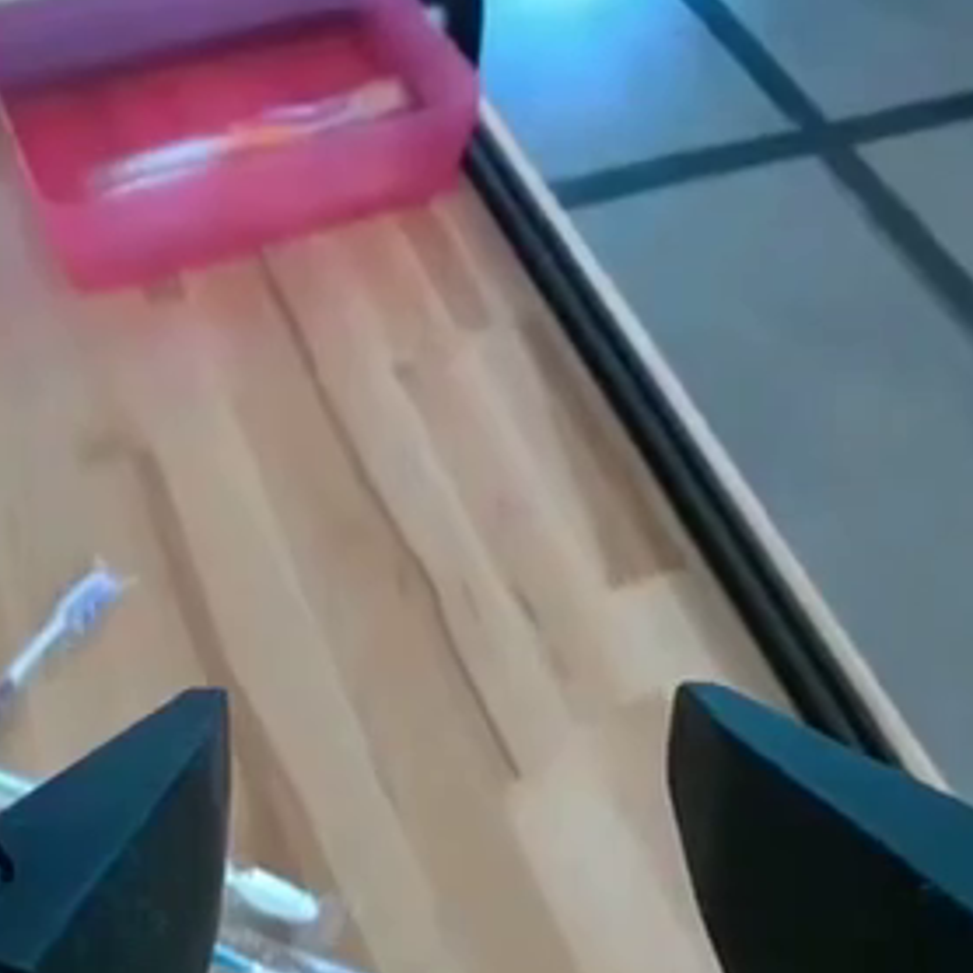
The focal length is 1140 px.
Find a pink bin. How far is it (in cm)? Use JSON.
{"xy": [138, 64], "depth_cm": 71.3}
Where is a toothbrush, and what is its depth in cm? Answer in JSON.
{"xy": [99, 589], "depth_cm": 51.8}
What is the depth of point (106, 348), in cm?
60.4
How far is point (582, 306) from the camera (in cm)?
61.6
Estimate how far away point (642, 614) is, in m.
0.526
